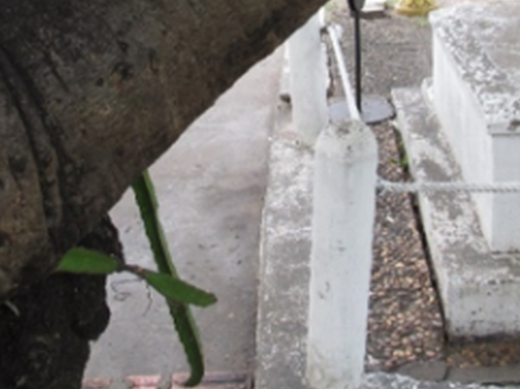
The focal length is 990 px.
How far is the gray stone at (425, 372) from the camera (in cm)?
300.2
